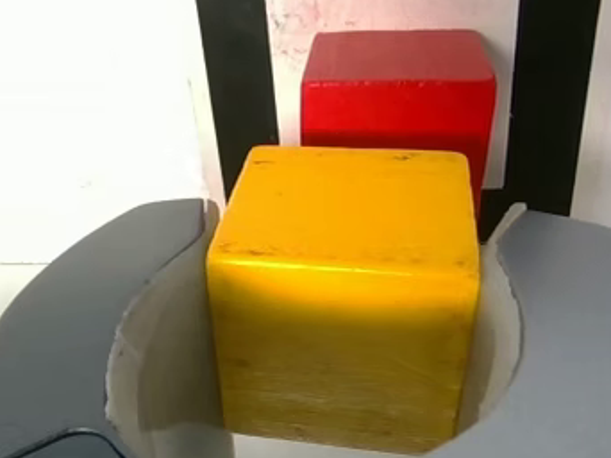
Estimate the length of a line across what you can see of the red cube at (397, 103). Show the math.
Real size: about 4.0 cm
Edges: (300, 86), (494, 120)
Size in pixels = sqrt((494 - 300)^2 + (120 - 86)^2) = 197 px
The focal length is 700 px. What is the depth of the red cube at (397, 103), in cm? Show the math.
Depth = focal length * real size / size in pixels = 700 * 4.0 / 197 = 14.2 cm
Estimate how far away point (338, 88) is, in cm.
14.6
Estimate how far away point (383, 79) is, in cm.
14.5
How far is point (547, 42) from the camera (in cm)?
17.1
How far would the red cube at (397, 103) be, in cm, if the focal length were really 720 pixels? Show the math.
Depth = focal length * real size / size in pixels = 720 * 4.0 / 197 = 14.6 cm
